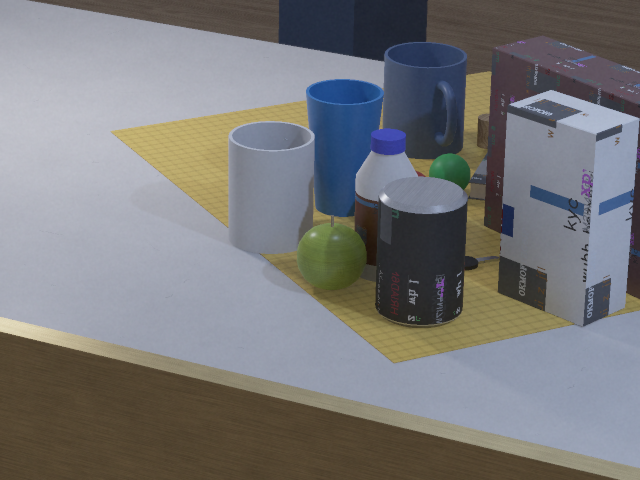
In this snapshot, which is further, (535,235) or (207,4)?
(207,4)

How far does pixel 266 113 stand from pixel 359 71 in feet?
0.567

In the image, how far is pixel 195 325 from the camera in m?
1.955

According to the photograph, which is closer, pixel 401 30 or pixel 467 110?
pixel 467 110

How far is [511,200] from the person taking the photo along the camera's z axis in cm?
198.4

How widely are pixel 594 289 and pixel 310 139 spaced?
11.77 inches

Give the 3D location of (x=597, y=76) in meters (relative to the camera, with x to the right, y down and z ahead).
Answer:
(0.240, -0.141, 2.026)

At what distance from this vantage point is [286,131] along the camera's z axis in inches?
83.64

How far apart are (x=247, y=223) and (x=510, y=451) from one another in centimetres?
66.3

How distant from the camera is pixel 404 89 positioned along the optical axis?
2296 millimetres

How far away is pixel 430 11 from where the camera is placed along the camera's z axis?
5649 mm

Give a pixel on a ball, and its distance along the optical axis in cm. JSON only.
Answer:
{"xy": [451, 169], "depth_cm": 220.7}

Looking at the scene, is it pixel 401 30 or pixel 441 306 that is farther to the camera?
pixel 401 30

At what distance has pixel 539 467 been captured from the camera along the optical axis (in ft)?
4.794

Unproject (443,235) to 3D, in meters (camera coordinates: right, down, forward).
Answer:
(0.101, -0.004, 1.923)

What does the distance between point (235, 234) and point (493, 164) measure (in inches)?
9.60

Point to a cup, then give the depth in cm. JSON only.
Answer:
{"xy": [341, 138], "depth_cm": 213.9}

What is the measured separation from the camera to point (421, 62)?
7.747ft

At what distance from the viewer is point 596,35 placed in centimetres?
550.0
